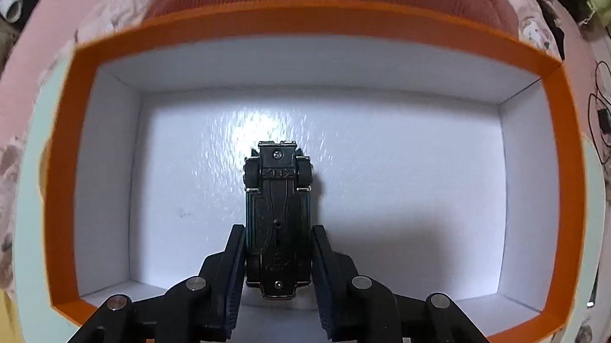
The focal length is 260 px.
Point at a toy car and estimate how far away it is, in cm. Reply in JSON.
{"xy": [278, 217], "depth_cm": 11.7}
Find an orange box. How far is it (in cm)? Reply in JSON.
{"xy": [62, 179], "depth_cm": 9.4}
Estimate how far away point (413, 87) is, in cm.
12.8
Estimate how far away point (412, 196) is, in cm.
12.7
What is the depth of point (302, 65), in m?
0.124
